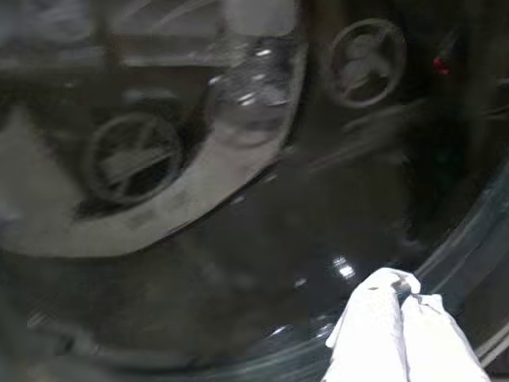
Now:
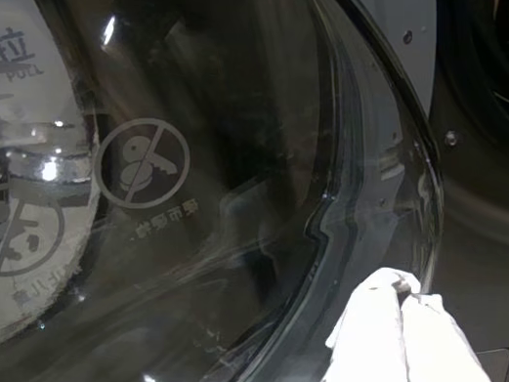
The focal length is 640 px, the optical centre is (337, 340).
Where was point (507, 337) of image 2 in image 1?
out of view
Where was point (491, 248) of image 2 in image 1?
out of view
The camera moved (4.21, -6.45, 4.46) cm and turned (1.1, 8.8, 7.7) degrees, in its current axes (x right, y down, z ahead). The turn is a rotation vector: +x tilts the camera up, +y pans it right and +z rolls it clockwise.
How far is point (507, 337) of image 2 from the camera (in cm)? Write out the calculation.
In image 1: out of view, so can't triangulate
Depth by eye ≈ 76.8 cm
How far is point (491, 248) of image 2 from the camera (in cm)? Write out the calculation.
In image 1: out of view, so can't triangulate
Depth by eye ≈ 64.3 cm
